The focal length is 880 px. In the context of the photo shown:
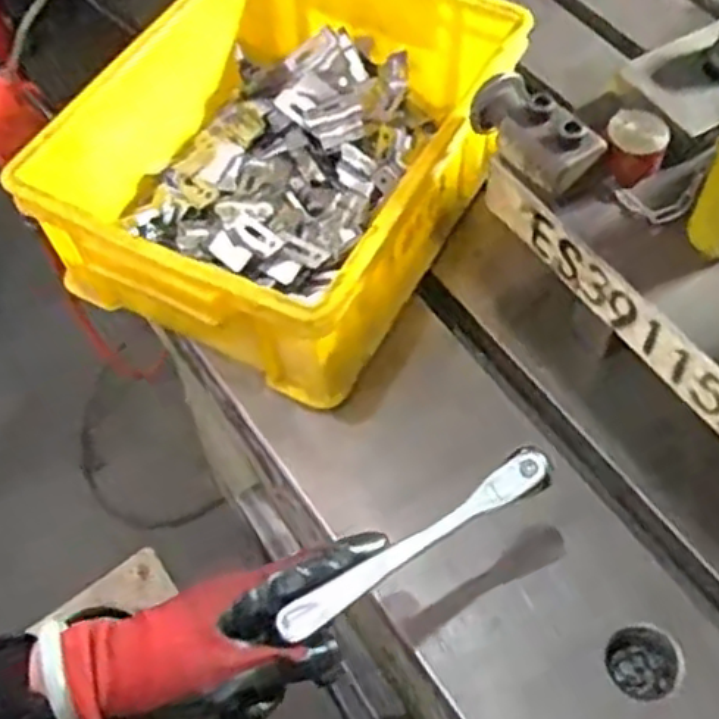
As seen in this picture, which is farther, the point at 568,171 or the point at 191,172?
the point at 191,172

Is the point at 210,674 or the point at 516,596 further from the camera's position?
the point at 516,596

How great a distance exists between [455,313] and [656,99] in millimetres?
220

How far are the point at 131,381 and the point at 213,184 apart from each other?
115.7 cm

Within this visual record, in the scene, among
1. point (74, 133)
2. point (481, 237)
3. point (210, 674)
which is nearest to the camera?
point (210, 674)

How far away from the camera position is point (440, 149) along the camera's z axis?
62.1 cm

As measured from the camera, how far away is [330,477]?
0.62 m

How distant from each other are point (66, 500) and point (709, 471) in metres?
1.50

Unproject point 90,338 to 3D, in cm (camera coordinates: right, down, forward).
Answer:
(-55.1, -4.2, 183.1)

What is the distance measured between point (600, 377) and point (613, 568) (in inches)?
5.79

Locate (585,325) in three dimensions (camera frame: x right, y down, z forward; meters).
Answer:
(0.172, -0.026, 0.666)

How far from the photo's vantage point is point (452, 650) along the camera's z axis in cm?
55.4

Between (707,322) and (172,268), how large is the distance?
33.3cm

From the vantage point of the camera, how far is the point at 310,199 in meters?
0.72

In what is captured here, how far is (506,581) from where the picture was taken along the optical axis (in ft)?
1.88

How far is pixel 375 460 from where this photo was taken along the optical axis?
2.052 feet

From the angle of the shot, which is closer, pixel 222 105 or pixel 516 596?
pixel 516 596

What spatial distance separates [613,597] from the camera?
0.56 metres

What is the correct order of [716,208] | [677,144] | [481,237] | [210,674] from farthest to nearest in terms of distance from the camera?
[481,237] > [677,144] > [716,208] > [210,674]

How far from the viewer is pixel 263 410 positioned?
0.65 metres

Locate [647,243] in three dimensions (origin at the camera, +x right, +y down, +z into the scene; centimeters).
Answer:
(18.5, -7.4, 55.9)

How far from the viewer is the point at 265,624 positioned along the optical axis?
1.498 ft

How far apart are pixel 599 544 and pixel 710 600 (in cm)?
8.3
